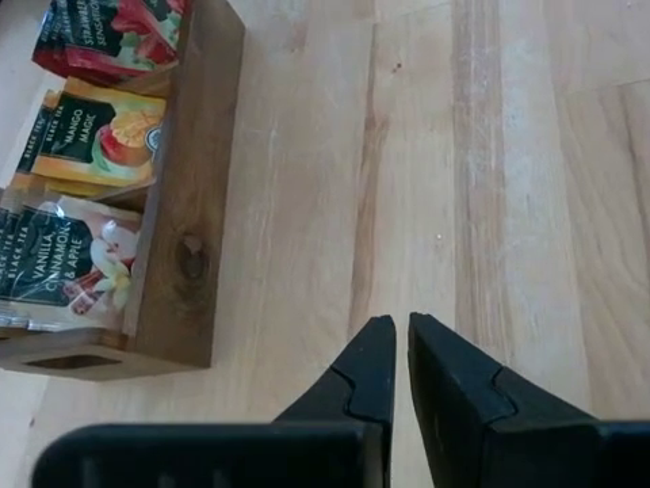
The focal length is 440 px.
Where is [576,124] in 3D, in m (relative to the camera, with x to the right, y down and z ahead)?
(0.110, -0.053, 0.184)

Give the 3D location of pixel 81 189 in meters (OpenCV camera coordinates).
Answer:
(-0.119, -0.027, 0.224)

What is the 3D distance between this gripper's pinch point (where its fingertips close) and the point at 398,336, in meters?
0.077

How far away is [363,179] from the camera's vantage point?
0.221m

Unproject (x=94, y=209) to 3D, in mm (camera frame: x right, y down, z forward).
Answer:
(-108, -16, 214)

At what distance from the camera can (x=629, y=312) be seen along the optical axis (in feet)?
0.487

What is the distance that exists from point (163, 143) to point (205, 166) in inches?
1.09

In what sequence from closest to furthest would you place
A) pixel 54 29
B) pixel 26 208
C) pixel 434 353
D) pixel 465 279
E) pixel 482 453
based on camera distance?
pixel 482 453, pixel 434 353, pixel 465 279, pixel 26 208, pixel 54 29

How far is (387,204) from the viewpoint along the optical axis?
209 mm

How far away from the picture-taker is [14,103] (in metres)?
0.427

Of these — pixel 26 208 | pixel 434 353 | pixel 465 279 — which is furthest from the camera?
pixel 26 208

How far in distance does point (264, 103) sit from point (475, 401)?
0.814ft

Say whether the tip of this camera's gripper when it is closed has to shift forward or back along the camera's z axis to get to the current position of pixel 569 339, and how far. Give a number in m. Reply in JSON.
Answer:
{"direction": "forward", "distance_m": 0.045}

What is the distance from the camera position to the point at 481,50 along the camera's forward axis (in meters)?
0.222

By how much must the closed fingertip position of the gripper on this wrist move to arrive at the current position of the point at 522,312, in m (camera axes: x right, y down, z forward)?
(0.058, 0.006, 0.056)

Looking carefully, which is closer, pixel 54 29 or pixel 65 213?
pixel 65 213

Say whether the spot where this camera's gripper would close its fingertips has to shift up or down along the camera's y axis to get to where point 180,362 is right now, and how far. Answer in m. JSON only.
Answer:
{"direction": "down", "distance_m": 0.034}

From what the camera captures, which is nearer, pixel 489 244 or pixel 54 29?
pixel 489 244

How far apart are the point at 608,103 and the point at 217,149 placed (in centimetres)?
20.0

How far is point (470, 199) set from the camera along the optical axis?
19.2 centimetres

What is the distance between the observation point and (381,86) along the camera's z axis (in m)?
0.241

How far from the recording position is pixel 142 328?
0.609 feet

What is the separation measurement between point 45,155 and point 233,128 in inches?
3.99

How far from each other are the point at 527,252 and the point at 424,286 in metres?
0.044

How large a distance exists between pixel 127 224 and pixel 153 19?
12.0 centimetres

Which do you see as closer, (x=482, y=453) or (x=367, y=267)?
(x=482, y=453)

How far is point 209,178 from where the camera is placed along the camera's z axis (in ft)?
0.800
